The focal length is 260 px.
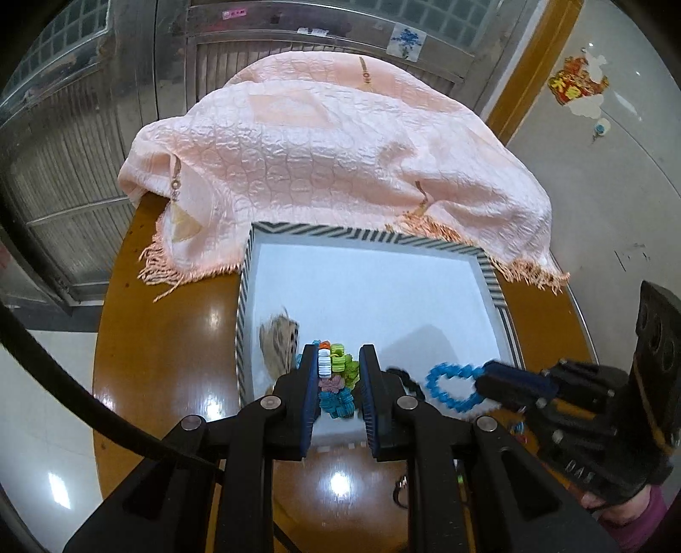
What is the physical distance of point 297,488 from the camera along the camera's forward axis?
0.605ft

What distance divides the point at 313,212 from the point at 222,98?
0.764 ft

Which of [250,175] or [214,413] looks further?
[250,175]

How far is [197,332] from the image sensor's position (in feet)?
0.78

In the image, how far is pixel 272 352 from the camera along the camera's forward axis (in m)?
0.21

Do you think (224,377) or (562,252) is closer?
(224,377)

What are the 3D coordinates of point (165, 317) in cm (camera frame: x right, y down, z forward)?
(-18.8, 3.4, 23.4)

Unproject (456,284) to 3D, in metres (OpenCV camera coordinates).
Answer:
(0.166, -0.001, 0.351)

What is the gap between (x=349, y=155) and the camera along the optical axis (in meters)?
0.29

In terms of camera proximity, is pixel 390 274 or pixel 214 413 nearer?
pixel 214 413

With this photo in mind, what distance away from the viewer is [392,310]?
302 mm

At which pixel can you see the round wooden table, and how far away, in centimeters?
(170, 340), 22.4 centimeters

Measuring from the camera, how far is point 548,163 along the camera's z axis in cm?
47.0

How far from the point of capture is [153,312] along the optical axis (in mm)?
232

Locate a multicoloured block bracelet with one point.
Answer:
(336, 379)

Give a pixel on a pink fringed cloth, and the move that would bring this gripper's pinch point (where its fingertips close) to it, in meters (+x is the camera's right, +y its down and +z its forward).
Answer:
[332, 145], offset (-0.010, -0.200, 0.146)

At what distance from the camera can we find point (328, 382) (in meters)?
0.12

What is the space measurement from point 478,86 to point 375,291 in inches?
25.00

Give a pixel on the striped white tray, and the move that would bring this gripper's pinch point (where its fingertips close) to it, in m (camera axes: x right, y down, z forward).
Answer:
(366, 236), offset (0.032, -0.094, 0.184)

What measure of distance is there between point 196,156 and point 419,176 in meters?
0.31

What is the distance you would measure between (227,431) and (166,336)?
21.4cm
